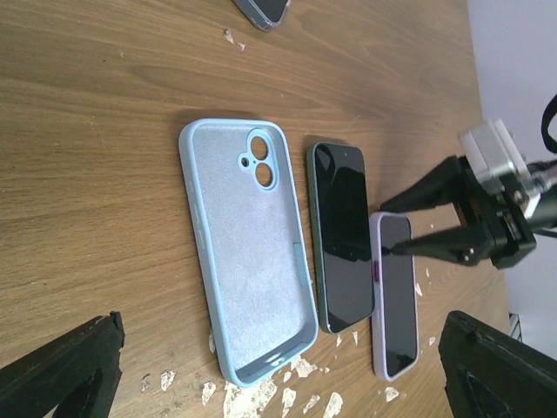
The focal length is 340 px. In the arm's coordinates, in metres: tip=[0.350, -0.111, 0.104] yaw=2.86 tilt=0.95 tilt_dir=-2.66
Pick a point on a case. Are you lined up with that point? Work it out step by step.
Case: at (246, 222)
Where the gripper would land if lowered straight down: (138, 308)
Offset right in the image: about 0.062 m
Offset up in the image: about 0.046 m
Image right, in the arm's axes = (cos(yaw), sin(yaw)) = (cos(2.86), sin(2.86)) = (-0.961, 0.278)
Image up, in the arm's axes = (-sin(yaw), cos(yaw)) = (-0.278, -0.961)
Move = offset right * image right + offset up * image up = 0.062 * (-0.961, 0.278) + 0.046 * (-0.278, -0.961) = (-0.072, -0.027) m
Goal = tip + move = (0.350, -0.111) + (-0.072, -0.027) = (0.278, -0.138) m
Length of the move = sqrt((-0.072)^2 + (-0.027)^2) = 0.077 m
Lined up (within 0.02 m)? 0.077 >= 0.02, so no
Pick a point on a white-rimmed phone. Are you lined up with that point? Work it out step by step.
White-rimmed phone: at (395, 313)
Where the gripper would land if lowered straight down: (138, 308)
Offset right in the image: about 0.238 m
Offset up in the image: about -0.026 m
Image right, in the arm's axes = (cos(yaw), sin(yaw)) = (cos(2.86), sin(2.86)) = (-0.961, 0.278)
Image up, in the arm's axes = (-sin(yaw), cos(yaw)) = (-0.278, -0.961)
Move = offset right * image right + offset up * image up = 0.238 * (-0.961, 0.278) + (-0.026) * (-0.278, -0.961) = (-0.221, 0.091) m
Goal = tip + move = (0.350, -0.111) + (-0.221, 0.091) = (0.129, -0.020) m
Length of the move = sqrt((-0.221)^2 + 0.091^2) = 0.239 m
Lined up (within 0.02 m)? 0.239 >= 0.02, so no
